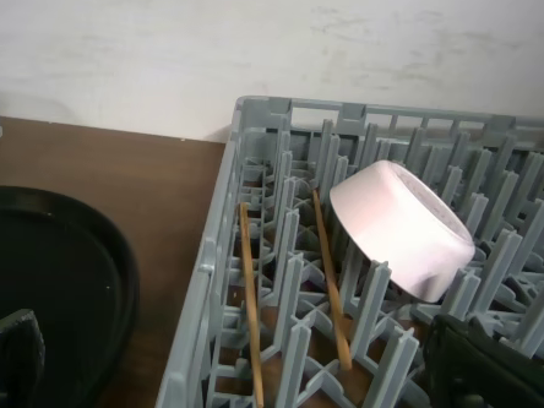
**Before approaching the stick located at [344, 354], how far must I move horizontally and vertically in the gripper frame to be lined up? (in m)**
Right: 0.081m, then down: 0.150m

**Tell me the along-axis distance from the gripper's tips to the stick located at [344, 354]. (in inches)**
5.2in

